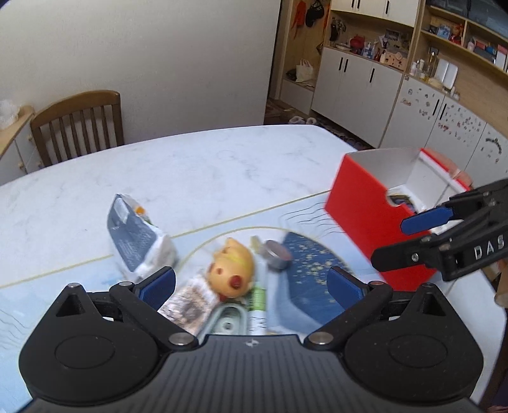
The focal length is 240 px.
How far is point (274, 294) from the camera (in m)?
0.269
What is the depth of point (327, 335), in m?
0.060
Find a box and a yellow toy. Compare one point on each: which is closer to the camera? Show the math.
Box: at (358, 202), depth ~ 31.7 cm
Yellow toy: at (230, 274), depth ~ 21.9 cm
Depths: 21.9 < 31.7
Closer: yellow toy
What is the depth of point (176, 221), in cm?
33.6
